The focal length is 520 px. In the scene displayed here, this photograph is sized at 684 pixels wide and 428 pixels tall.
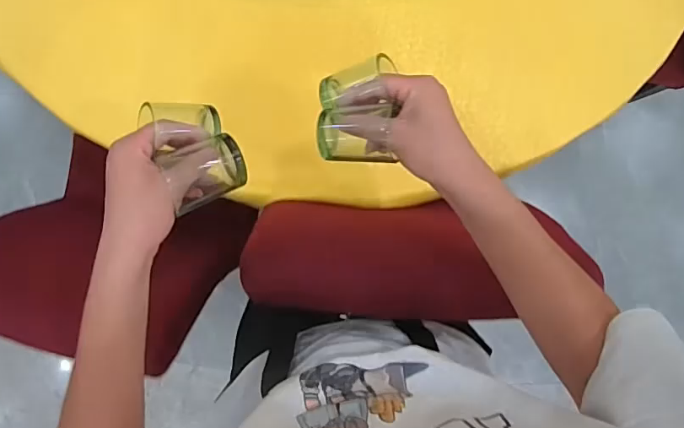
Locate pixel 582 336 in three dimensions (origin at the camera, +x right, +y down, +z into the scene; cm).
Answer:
(19.9, 10.4, 39.1)

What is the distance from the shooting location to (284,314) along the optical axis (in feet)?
1.916

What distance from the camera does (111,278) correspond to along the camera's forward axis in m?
0.370

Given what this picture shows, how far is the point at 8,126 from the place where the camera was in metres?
1.538

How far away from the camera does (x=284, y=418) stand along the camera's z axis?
0.398 metres

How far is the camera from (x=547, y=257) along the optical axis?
1.296 feet

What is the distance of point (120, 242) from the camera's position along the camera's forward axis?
14.75 inches

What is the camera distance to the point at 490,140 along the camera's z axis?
0.708m

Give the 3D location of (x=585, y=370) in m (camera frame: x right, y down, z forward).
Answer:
(0.212, 0.138, 0.402)

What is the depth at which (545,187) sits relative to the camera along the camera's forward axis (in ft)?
5.084

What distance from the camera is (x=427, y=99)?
42.1cm

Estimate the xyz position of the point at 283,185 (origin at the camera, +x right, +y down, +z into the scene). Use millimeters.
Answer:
(-77, -37, 684)
